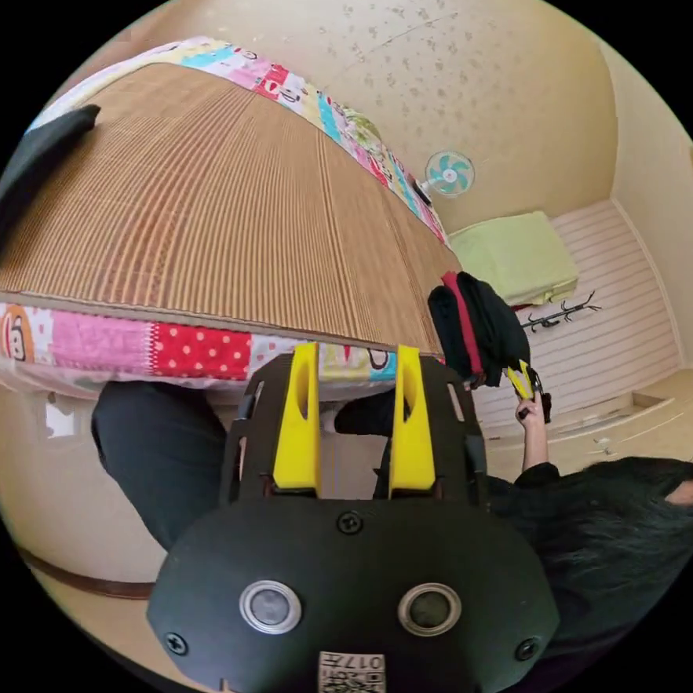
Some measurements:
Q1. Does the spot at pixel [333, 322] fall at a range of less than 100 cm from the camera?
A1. yes

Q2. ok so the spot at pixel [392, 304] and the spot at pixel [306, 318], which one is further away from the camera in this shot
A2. the spot at pixel [392, 304]

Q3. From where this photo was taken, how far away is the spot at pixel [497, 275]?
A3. 192.1 cm

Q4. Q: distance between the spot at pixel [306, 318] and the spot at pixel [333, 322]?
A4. 6.3 cm

